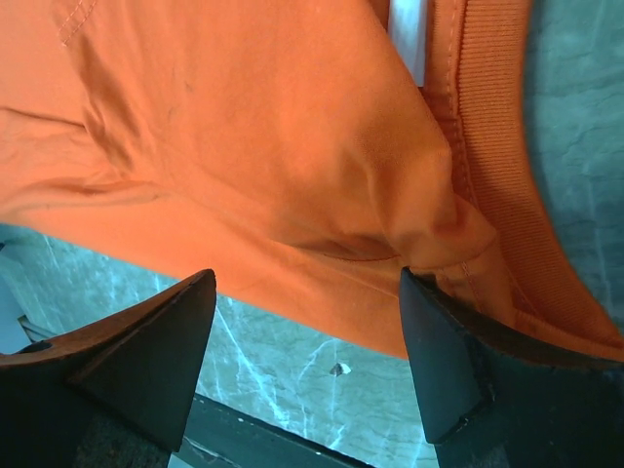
| approach-axis distance from the jaw tips to the orange t-shirt at x=244, y=136 | 5.4 centimeters. |
| the orange t-shirt at x=244, y=136 offset from gripper (L/R) | 2.7 centimeters to the left. |
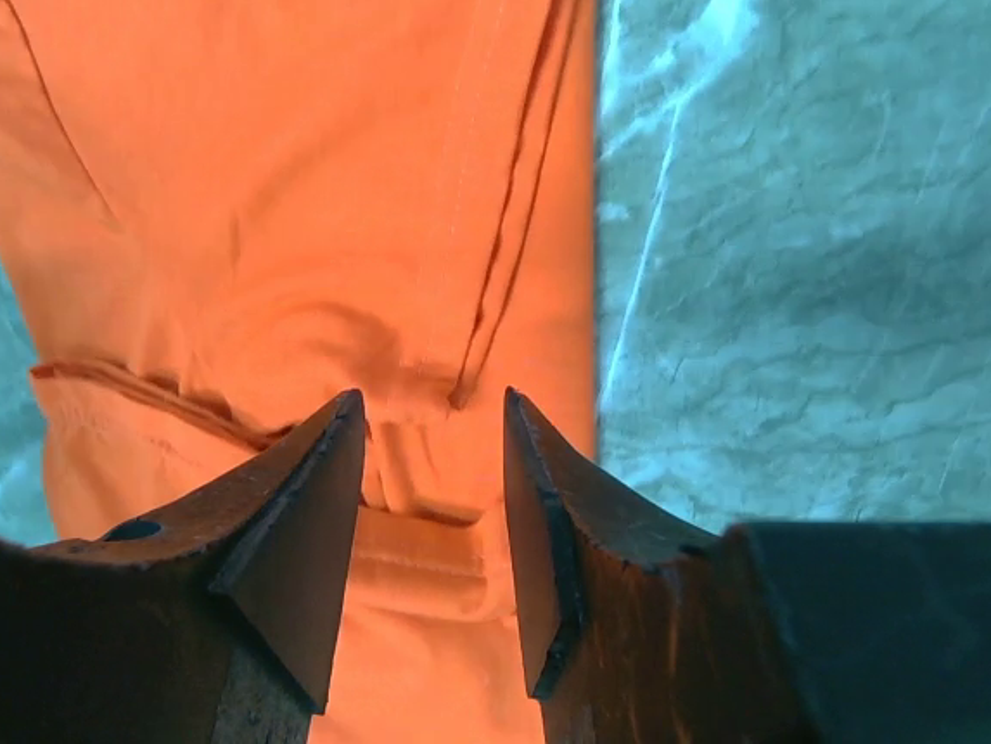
| approach-axis distance from the jaw tips to the orange t-shirt at x=303, y=173 | 8.2 centimeters. |
| the orange t-shirt at x=303, y=173 offset from gripper (L/R) | 4.0 centimeters to the left. |
